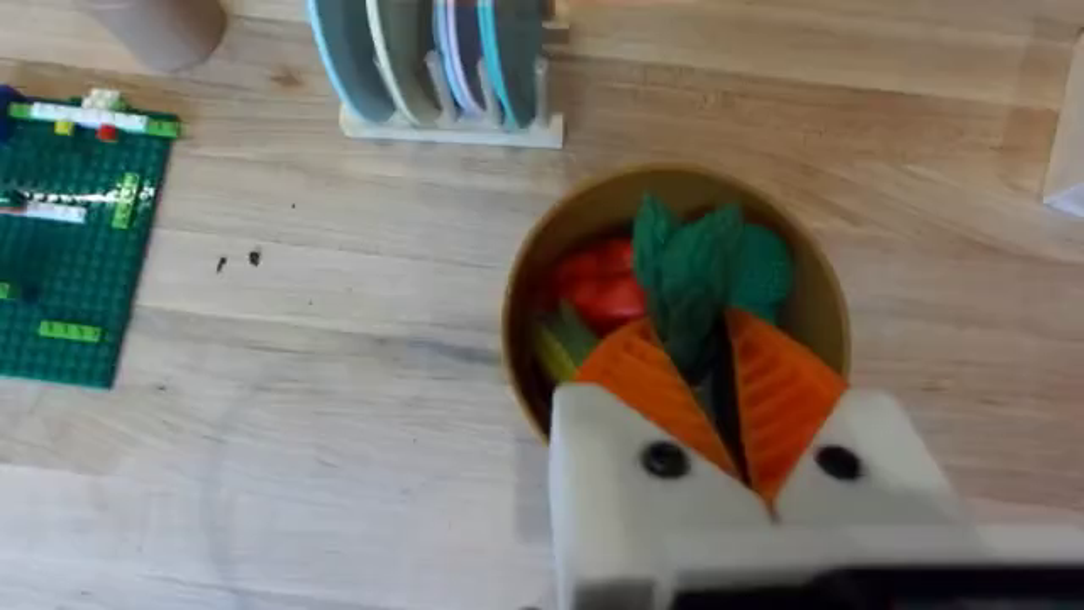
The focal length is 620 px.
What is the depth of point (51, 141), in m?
0.367
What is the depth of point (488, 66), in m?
0.275
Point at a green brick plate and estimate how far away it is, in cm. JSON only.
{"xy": [77, 229], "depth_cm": 35.5}
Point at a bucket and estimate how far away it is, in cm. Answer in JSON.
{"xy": [522, 322], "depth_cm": 27.2}
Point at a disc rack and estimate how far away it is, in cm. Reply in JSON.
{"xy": [458, 133], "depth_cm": 37.0}
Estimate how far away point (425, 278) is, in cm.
35.4
